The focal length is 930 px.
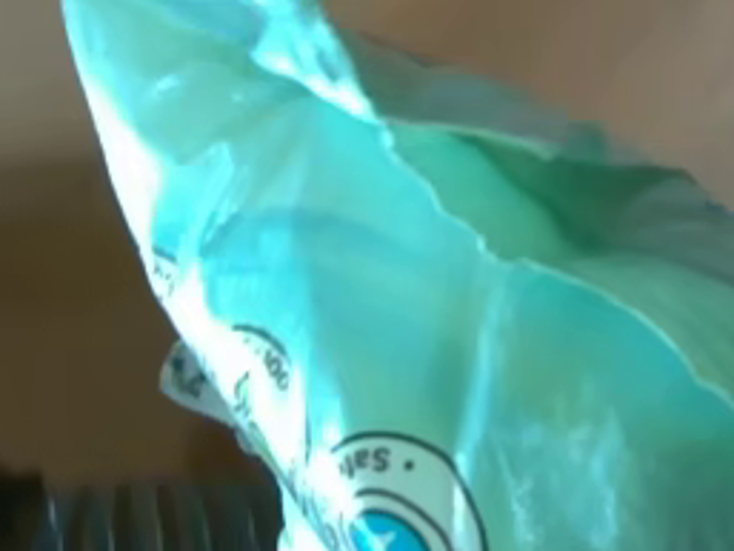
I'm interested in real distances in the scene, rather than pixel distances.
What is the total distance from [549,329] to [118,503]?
1.446 ft

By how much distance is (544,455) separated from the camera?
70 mm

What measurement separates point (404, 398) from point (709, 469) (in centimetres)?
2.5

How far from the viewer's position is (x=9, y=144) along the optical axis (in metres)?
0.851

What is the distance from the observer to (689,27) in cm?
28.5

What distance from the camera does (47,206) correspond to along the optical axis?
89.3 cm

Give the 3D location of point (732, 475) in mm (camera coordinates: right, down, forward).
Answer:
(27, 15, 66)

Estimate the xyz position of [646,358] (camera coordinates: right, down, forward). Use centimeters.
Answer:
(2.2, 0.6, 7.0)

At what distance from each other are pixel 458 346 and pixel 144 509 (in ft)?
1.413

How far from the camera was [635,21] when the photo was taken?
31.6 centimetres

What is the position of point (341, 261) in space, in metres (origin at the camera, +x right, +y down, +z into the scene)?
(-0.002, -0.001, 0.083)

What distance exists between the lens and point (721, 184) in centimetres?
27.9

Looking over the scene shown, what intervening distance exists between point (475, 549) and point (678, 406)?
0.019 m

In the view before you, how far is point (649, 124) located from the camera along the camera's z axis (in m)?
0.314

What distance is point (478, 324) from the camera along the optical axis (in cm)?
7.6

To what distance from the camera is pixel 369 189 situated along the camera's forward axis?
0.084m

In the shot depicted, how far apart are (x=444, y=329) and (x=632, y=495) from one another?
2.1 centimetres

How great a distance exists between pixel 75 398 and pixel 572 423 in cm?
86.2
